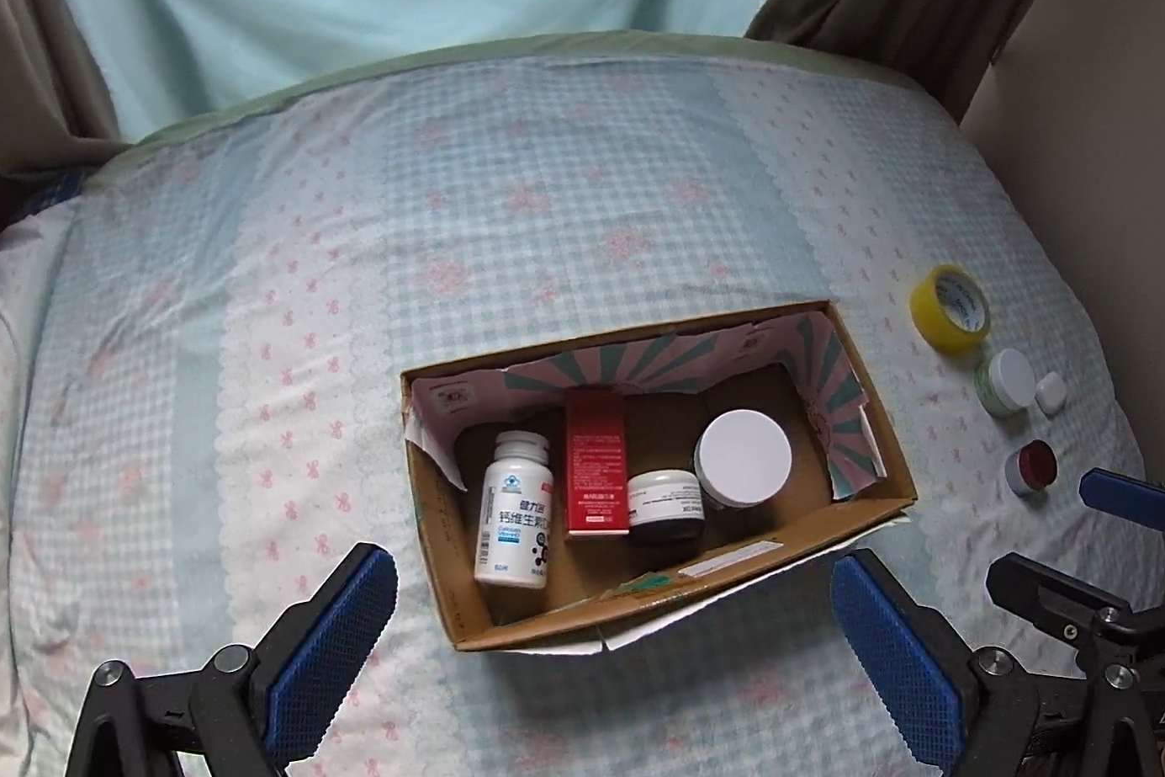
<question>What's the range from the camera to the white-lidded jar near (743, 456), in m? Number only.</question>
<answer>0.359</answer>
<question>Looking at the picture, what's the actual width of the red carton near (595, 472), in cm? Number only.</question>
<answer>4.2</answer>
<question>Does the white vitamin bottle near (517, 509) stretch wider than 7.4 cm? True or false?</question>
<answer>False.</answer>
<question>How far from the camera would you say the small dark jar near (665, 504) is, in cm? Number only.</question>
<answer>34.1</answer>
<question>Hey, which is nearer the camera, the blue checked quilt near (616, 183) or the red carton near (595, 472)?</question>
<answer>red carton</answer>
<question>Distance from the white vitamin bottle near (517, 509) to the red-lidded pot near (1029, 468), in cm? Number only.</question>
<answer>50.2</answer>
